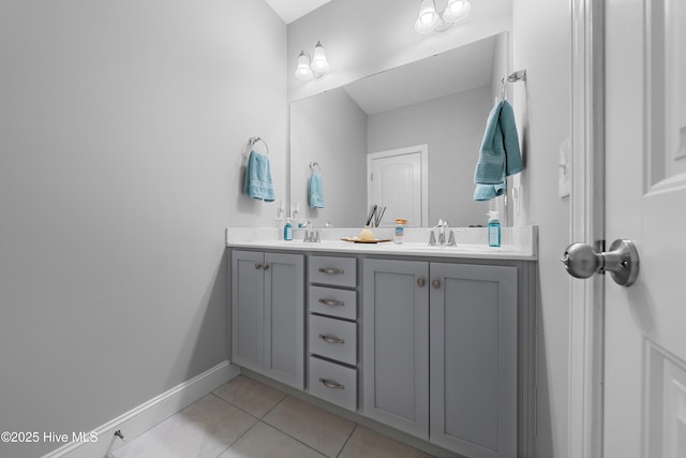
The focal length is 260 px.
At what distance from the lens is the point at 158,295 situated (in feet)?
4.41

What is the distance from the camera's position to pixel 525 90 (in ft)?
3.44

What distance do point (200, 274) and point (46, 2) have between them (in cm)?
128

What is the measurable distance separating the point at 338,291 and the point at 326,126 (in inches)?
51.9

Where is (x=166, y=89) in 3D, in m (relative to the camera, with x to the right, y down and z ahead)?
(-0.92, -0.73, 1.39)

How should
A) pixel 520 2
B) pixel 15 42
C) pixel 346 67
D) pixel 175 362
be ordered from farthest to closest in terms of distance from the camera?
pixel 346 67 > pixel 175 362 > pixel 520 2 > pixel 15 42

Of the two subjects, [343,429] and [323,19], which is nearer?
[343,429]

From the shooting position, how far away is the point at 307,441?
1188 mm

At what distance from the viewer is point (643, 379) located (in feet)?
1.09

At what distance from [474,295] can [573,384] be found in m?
0.45

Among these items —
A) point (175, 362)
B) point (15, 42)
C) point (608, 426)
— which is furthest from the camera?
point (175, 362)

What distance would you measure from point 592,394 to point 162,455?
153 centimetres

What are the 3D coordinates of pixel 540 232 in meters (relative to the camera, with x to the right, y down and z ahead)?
(0.63, 0.01, 0.84)

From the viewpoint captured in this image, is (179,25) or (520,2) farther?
(179,25)

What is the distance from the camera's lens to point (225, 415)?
1.36 metres

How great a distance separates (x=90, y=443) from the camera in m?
1.08

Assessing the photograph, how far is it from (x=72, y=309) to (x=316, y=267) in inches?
39.5

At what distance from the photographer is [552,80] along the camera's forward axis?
0.68 metres

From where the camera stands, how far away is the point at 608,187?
422mm

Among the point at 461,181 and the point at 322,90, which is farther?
the point at 322,90

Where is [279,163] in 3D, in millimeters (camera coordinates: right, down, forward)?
(-501, -513, 2074)

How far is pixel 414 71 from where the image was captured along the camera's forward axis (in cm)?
164

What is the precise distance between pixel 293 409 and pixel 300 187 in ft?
4.80
